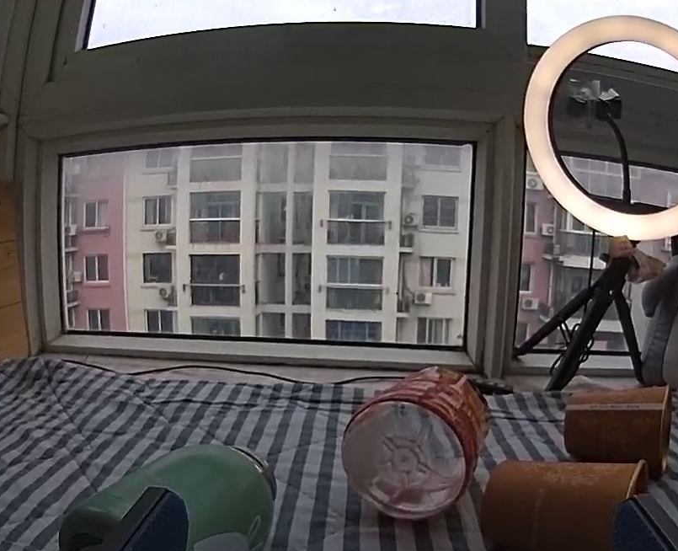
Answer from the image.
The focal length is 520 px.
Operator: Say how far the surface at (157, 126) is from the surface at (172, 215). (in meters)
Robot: 0.131 metres
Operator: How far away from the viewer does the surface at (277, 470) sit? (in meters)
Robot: 0.358 metres
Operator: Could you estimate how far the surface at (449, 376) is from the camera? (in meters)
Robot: 0.350 metres
